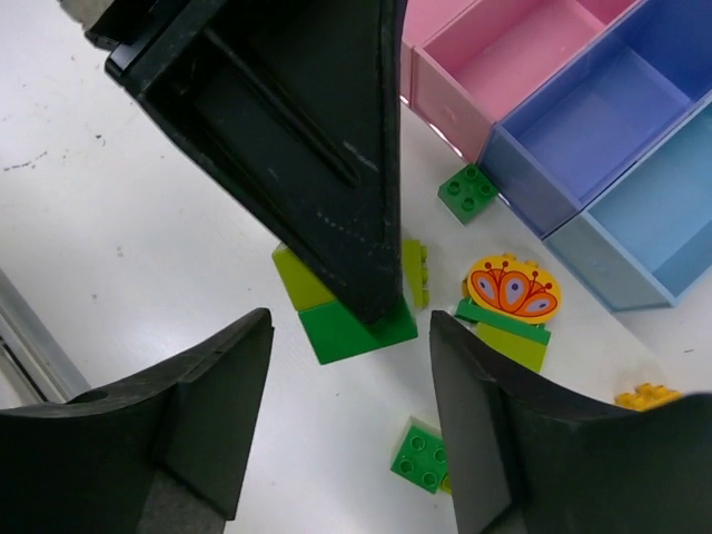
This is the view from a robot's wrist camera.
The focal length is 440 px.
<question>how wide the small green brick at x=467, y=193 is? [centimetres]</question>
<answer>Something like 4 centimetres.</answer>
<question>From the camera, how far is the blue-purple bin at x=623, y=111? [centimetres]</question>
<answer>Close to 34 centimetres.</answer>
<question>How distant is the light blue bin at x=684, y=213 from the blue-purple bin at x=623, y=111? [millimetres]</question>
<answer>91 millimetres</answer>
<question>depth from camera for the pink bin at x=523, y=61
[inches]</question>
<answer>Approximately 14 inches.</answer>
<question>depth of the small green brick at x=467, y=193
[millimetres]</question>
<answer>Close to 324 millimetres.</answer>
